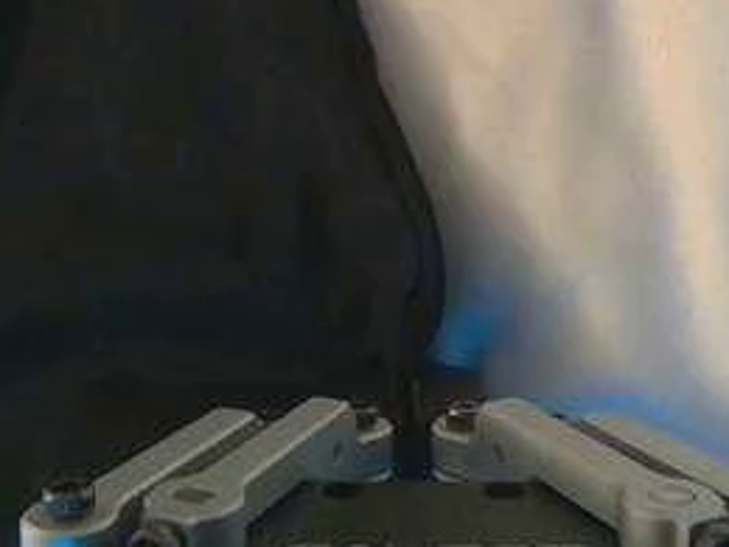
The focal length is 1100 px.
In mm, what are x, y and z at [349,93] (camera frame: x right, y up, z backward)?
(-3, 39, -236)

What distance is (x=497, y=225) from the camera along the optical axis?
0.706ft

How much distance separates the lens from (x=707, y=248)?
18.8 cm

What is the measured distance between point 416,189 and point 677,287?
2.19 inches

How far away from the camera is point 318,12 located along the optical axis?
249mm

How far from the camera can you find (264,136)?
0.245 meters

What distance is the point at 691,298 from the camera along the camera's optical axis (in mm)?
188

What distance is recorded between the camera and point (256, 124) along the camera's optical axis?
0.811 ft

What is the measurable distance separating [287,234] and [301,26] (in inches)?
2.02

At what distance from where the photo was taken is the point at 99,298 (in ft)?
0.848

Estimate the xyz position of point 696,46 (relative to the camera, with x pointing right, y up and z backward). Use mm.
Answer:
(60, 41, -196)

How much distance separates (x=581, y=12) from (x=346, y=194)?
6.0 cm

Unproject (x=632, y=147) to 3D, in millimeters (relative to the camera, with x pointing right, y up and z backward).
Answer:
(49, 23, -201)

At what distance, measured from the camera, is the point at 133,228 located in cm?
25.9

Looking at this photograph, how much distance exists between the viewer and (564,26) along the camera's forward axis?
0.216 metres
